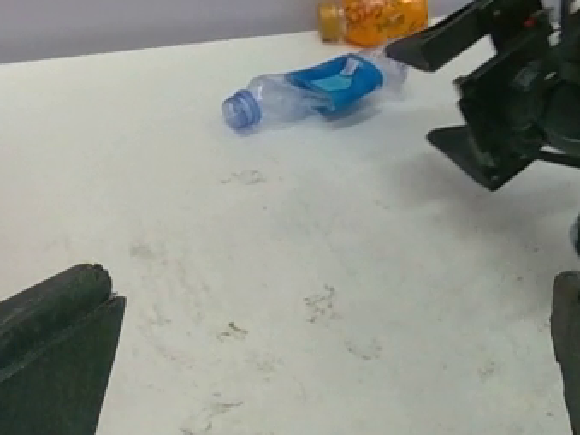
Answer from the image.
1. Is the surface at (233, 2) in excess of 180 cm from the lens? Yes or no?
no
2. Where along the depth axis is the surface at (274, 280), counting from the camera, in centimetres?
55.1 cm, roughly.
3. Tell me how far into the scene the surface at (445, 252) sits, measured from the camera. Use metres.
I'd estimate 0.598 m.
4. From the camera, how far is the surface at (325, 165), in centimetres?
The surface at (325, 165) sits about 65.6 cm away.
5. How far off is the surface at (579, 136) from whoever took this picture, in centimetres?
45.4 cm or so.
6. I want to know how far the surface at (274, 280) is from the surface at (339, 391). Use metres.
approx 0.102 m
